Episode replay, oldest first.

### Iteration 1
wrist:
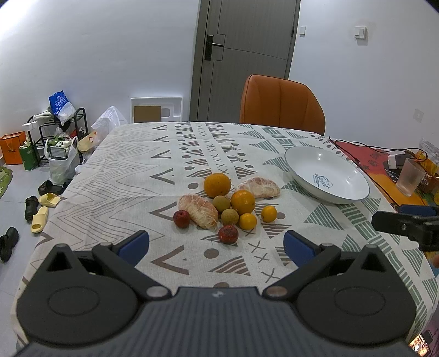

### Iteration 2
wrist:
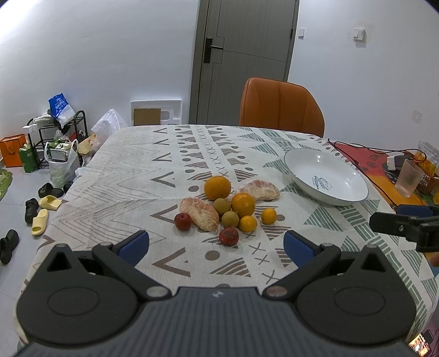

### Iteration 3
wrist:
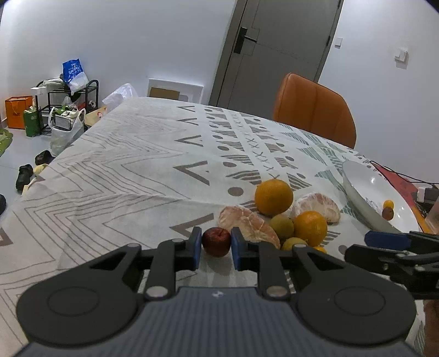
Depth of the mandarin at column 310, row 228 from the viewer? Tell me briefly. I'd say 0.6 ft.
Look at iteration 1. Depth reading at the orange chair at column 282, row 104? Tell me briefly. Close to 2.9 ft.
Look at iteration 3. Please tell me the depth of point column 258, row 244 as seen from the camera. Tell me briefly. It's 0.3 ft away.
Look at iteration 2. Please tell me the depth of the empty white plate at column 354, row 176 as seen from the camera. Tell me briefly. That's 1.3 ft.
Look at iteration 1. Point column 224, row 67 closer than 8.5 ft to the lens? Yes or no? Yes.
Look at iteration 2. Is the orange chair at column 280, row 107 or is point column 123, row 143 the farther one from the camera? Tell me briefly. That's the orange chair at column 280, row 107.
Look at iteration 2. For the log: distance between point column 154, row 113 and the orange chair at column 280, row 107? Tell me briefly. Roughly 3.8 ft in a straight line.
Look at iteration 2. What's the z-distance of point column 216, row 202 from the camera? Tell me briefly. I'd estimate 1.0 ft.
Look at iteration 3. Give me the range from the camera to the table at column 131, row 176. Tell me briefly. Looks like 0.7 ft.
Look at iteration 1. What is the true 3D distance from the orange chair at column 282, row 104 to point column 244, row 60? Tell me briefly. Close to 3.2 ft.
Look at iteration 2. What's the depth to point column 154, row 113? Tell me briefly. Estimated at 5.4 ft.
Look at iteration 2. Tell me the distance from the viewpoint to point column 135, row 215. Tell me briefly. Roughly 0.9 ft from the viewpoint.
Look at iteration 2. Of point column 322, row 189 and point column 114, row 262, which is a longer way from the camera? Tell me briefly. Point column 322, row 189 is the farther one.
